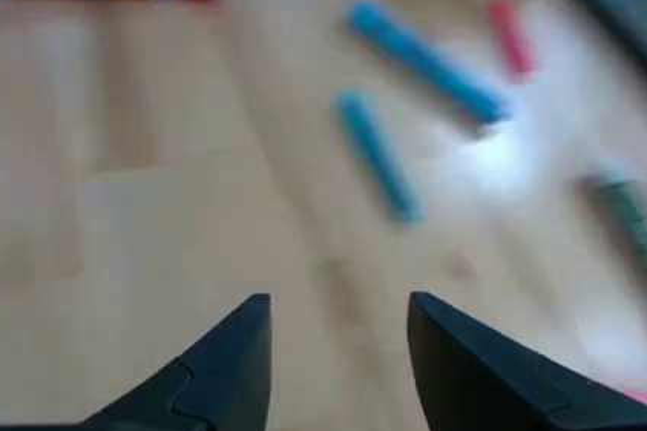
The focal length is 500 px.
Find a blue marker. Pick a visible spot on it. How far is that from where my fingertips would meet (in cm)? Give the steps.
Where the fingertips would meet: pixel (350, 318), depth ≈ 10.9 cm
Blue marker: pixel (374, 23), depth ≈ 32.0 cm
Forward = object depth - fingertip depth = 32.0 - 10.9 = 21.1 cm
Right of the fingertips ≈ 3.6 cm
Down from the fingertips ≈ -15.3 cm
Distance = √(forward² + right² + down²) = √(21.1² + 3.6² + (-15.3)²) = 26.3 cm
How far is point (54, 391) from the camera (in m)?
0.175
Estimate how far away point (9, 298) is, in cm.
18.6
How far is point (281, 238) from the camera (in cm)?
23.4
